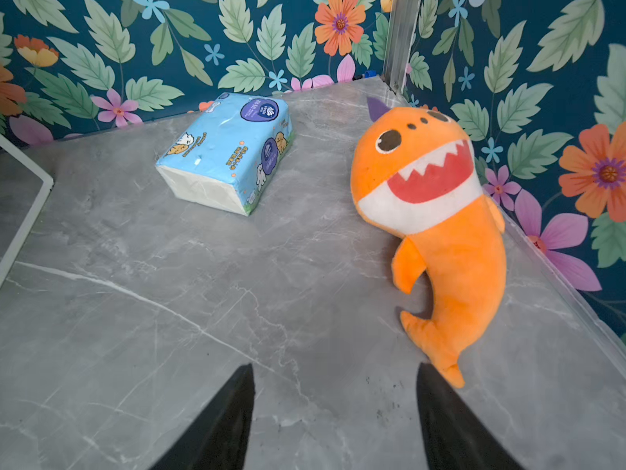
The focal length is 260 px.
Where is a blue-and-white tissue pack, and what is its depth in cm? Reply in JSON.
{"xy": [220, 163], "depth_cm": 26.6}
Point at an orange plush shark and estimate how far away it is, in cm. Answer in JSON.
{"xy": [418, 194], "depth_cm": 21.6}
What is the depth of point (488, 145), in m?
0.369
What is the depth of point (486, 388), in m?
0.209
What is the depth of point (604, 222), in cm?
26.4
